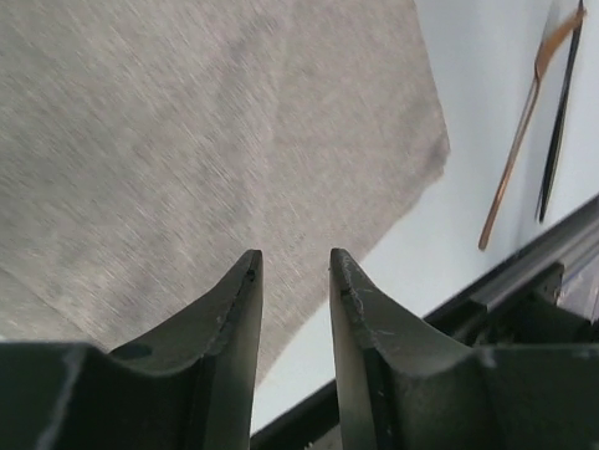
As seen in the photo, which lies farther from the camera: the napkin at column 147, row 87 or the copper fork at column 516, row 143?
The copper fork is the more distant one.
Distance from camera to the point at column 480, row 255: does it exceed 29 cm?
Yes
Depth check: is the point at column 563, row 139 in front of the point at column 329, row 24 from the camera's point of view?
No
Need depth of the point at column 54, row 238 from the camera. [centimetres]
It's about 16.9 cm away.
